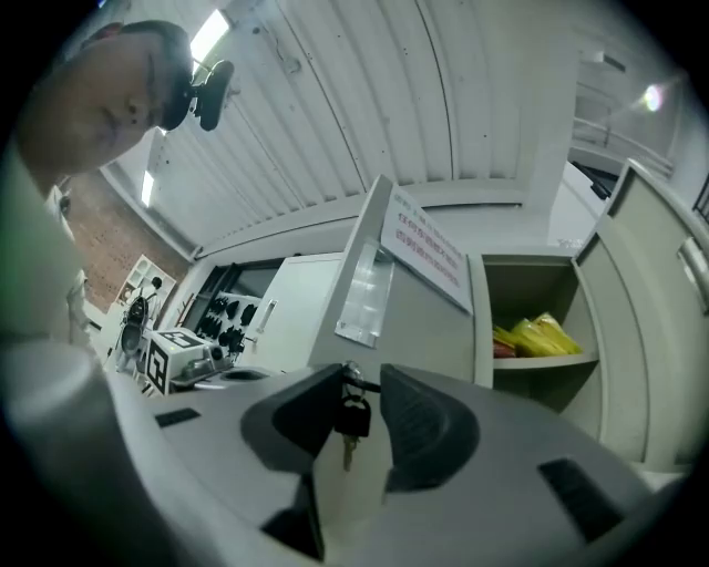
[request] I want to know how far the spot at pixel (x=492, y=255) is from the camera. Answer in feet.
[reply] Roughly 1.0 ft
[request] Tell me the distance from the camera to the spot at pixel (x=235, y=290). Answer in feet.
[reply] Roughly 7.5 ft
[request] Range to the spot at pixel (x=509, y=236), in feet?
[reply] Roughly 2.6 ft
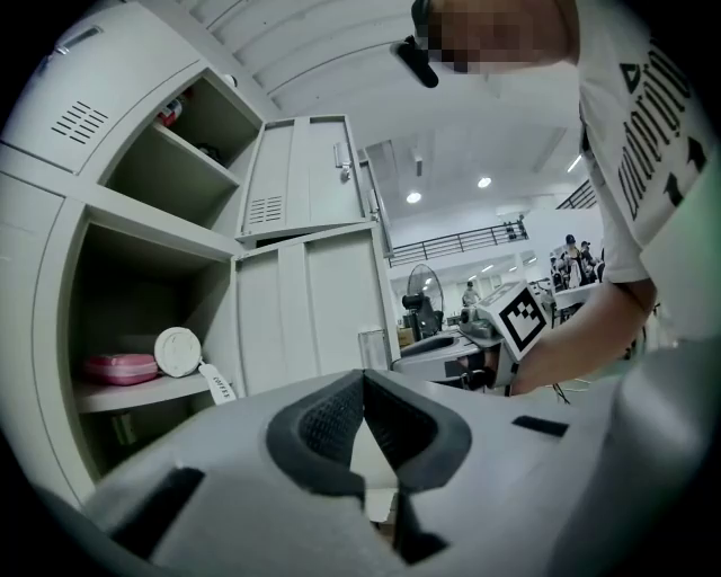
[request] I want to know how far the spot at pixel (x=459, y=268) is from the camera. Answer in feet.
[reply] Roughly 19.8 ft
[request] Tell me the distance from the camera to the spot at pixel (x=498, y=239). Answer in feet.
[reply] Roughly 17.9 ft
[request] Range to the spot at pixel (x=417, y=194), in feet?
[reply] Roughly 17.0 ft
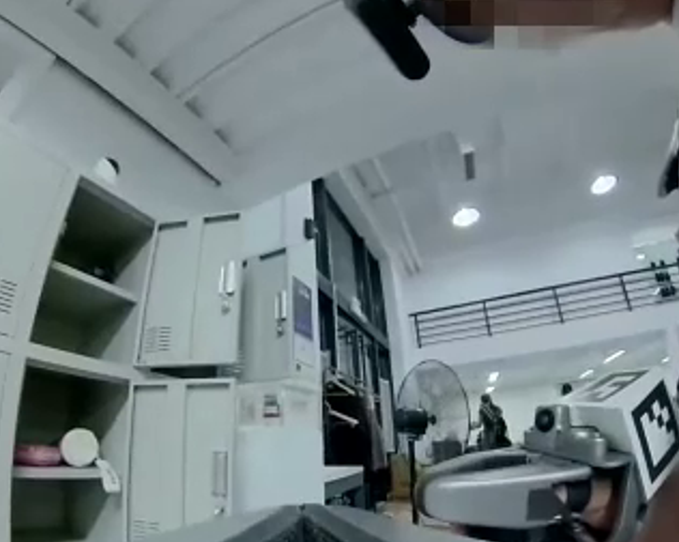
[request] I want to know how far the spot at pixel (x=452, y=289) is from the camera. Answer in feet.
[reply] Roughly 22.1 ft
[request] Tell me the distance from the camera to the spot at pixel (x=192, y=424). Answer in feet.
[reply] Roughly 1.9 ft
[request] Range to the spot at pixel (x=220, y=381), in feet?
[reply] Roughly 2.0 ft
